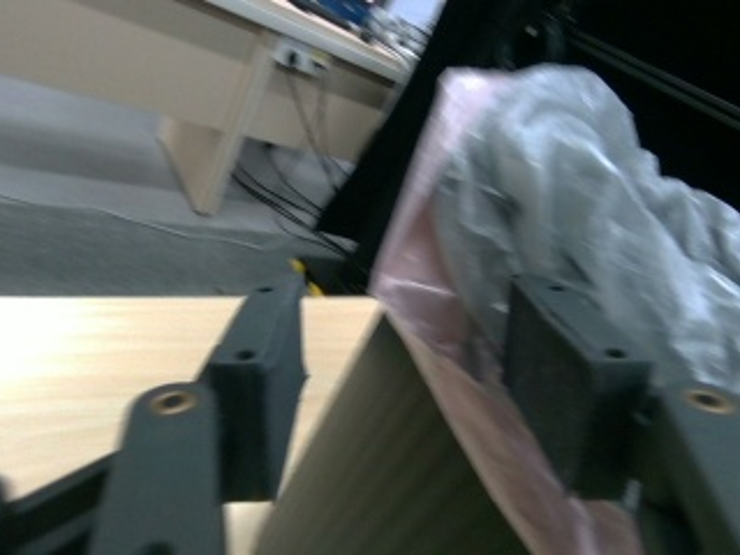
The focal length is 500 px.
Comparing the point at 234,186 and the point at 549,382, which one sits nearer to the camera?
the point at 549,382

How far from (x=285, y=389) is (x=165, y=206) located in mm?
1778

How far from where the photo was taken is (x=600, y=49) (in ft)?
4.11

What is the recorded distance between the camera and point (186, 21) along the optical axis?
134.6 cm

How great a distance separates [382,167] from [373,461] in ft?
4.74

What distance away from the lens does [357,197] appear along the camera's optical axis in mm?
1649

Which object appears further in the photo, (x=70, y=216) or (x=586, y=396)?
(x=70, y=216)

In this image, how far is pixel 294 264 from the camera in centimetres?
181.6

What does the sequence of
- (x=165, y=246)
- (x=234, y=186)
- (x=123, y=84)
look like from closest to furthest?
(x=123, y=84)
(x=165, y=246)
(x=234, y=186)

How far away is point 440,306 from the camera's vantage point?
13.5cm

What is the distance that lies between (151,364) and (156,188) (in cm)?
157.1

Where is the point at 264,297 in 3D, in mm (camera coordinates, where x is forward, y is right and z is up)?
(95, -20, -4)

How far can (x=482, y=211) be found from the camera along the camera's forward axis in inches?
5.05

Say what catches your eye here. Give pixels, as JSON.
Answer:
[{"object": "bag", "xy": [616, 197]}]

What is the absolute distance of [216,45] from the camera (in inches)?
56.07

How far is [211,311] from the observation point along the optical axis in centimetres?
44.3

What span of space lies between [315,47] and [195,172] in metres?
0.62

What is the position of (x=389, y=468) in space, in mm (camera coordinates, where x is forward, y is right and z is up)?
(188, 7, -72)
